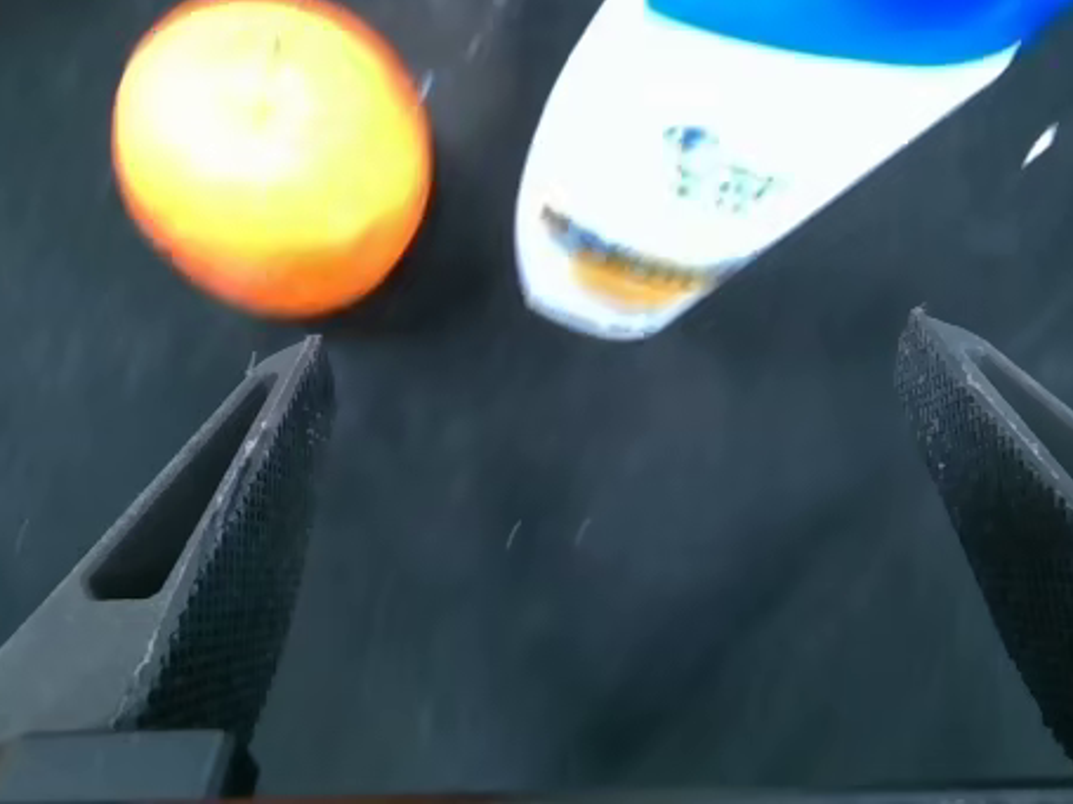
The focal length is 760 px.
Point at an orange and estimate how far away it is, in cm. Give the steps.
Position in the image: (272, 140)
Edges: (114, 153), (430, 153)
Size in pixels = 430 - 114 = 316 px
Actual size ≈ 7.0 cm
Distance from the camera = focal length * actual size / size in pixels = 760 * 7.0 / 316 = 16.8 cm
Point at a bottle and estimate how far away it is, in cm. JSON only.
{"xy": [765, 69], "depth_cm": 10.9}
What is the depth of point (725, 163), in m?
0.131
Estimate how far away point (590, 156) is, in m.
0.151
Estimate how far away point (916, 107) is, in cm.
11.2
